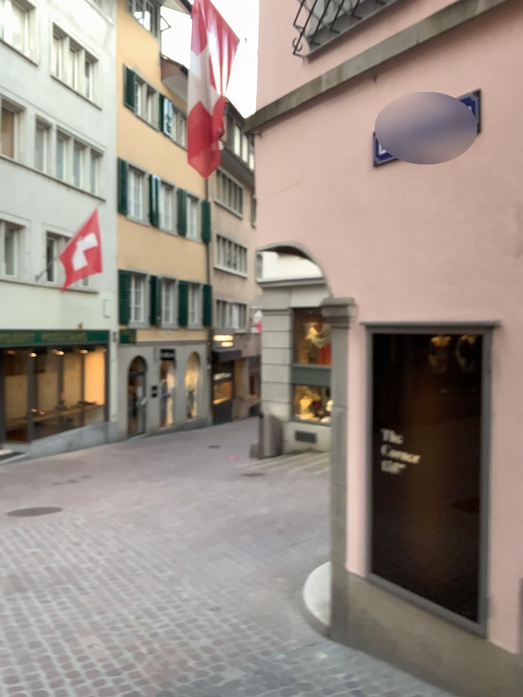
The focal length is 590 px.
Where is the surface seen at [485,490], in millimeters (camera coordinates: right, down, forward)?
(1100, 711, 2908)

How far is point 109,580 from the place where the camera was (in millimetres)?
4781

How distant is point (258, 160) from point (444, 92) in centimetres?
186

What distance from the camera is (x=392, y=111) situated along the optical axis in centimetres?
343

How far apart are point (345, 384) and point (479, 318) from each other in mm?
1052

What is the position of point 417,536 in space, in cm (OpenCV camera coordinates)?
(87, 107, 331)

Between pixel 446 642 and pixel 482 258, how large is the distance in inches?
80.1

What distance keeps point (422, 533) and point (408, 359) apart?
97 cm

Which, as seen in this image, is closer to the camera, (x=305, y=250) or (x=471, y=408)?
(x=471, y=408)

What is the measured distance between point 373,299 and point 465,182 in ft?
2.91

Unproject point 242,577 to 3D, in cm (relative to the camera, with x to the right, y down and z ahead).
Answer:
(-17, 192, 489)

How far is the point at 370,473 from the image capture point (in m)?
3.67

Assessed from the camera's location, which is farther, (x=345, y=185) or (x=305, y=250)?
(x=305, y=250)

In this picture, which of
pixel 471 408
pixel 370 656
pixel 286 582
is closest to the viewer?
pixel 471 408

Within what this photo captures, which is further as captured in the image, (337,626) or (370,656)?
(337,626)

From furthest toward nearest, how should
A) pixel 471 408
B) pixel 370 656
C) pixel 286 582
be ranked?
pixel 286 582
pixel 370 656
pixel 471 408

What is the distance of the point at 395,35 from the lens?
3.28 metres

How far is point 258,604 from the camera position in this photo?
4.39 metres

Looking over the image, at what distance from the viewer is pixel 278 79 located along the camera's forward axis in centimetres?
440

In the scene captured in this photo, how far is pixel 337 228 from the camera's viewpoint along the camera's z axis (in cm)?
384

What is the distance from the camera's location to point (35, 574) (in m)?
4.87

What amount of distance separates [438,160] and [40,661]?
3712mm

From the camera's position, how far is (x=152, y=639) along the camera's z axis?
3.84m
